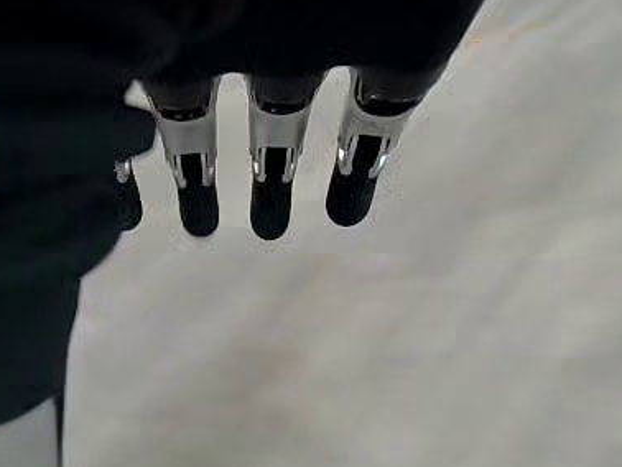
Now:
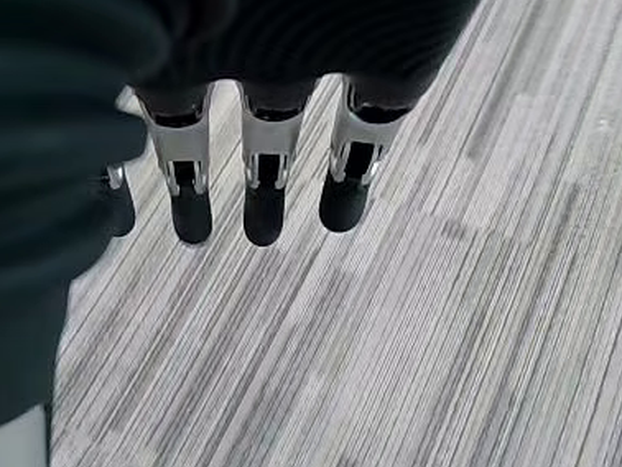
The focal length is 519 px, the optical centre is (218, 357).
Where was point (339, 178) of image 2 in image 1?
on the gripper
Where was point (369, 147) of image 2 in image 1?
on the gripper
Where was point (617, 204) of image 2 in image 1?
out of view
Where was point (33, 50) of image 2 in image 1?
on the gripper
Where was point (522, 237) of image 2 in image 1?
out of view
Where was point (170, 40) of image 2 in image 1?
on the gripper
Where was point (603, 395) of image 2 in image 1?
out of view
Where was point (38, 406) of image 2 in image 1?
on the gripper
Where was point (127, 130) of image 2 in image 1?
on the gripper
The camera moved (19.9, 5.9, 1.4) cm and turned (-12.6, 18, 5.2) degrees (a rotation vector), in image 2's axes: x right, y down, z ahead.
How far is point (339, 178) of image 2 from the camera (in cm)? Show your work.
In image 1: it moves with the camera, so can't triangulate
Depth ≈ 16.3 cm
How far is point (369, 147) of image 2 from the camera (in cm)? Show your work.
In image 1: it moves with the camera, so can't triangulate
Depth ≈ 14.5 cm
